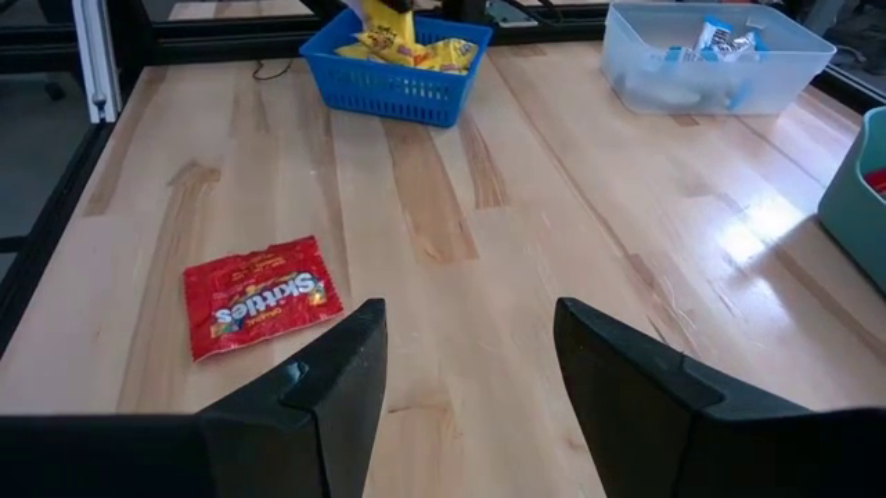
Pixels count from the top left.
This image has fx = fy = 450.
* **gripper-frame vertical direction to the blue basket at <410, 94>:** up
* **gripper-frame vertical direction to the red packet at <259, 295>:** down
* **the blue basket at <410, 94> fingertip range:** 12.8 in
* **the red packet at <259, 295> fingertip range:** 7.7 in
